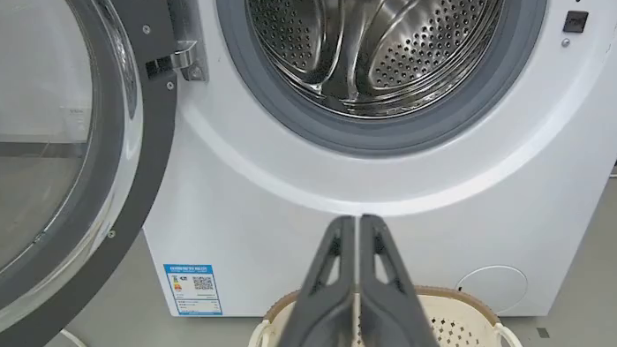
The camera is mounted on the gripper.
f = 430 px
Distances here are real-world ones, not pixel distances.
straight-line distance the spot at pixel (449, 328) to the spot at pixel (471, 78) = 33.2 centimetres
straight-line distance the spot at pixel (158, 245) to the spot at pixel (216, 342) = 18.9 centimetres
straight-line distance the spot at pixel (352, 165) to the spot at pixel (560, 99) = 26.1 centimetres
estimated depth of the spot at pixel (216, 342) = 68.5 centimetres
measured depth of the spot at pixel (158, 245) = 61.7 centimetres
